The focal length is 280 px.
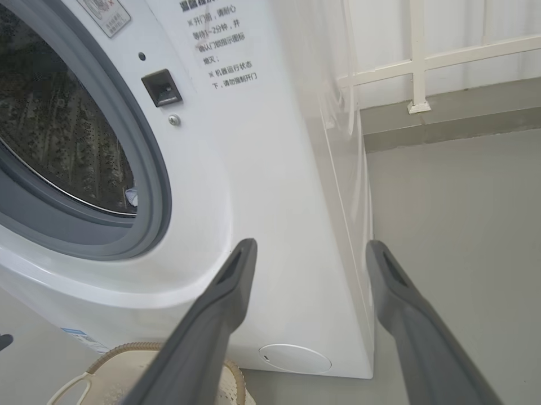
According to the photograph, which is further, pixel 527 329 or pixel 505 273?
pixel 505 273

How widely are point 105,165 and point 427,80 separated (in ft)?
2.608

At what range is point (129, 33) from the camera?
0.162 m

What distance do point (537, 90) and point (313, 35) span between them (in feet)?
2.636

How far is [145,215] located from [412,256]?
0.446 m

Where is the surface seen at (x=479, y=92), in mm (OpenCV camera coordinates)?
(573, -304, 685)

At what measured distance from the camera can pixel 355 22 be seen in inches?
25.25

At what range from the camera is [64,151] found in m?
0.478

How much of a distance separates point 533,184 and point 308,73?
2.009ft

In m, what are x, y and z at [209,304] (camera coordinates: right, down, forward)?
(-0.016, 0.028, 0.078)

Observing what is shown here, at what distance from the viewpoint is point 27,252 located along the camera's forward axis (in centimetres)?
41.8

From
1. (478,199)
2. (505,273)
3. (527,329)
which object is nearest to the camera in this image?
(527,329)

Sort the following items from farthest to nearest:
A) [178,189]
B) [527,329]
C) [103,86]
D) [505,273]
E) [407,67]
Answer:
[407,67]
[505,273]
[527,329]
[178,189]
[103,86]

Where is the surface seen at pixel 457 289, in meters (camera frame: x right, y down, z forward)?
(0.301, 0.141, 0.409)

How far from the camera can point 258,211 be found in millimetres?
199

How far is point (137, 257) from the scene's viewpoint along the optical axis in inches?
12.44

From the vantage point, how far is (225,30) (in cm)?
12.8

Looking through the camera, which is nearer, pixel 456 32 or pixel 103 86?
pixel 103 86

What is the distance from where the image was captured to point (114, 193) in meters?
0.516

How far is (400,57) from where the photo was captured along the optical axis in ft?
2.149

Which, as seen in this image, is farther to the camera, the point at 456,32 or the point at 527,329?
the point at 456,32

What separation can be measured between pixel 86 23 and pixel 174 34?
0.077 metres

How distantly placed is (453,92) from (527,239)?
0.486m
